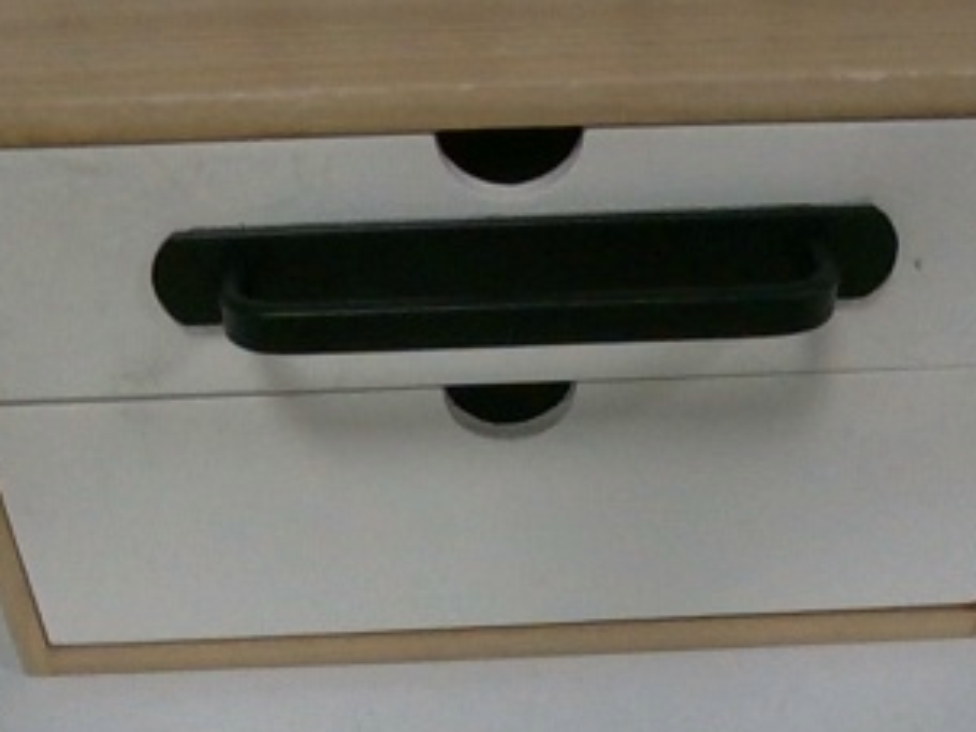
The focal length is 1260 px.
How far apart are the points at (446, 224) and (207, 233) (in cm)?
6.4
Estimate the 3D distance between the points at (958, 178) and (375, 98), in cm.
15.8
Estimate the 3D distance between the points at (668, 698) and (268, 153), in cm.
22.4
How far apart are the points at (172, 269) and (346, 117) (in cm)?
6.4
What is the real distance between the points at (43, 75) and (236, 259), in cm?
7.1
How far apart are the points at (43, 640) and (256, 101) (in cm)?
21.4
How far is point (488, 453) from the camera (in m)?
0.39
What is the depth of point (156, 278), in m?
0.34
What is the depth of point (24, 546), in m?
0.40
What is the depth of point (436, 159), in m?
0.35
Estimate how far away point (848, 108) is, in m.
0.33
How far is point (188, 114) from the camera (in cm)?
32.6
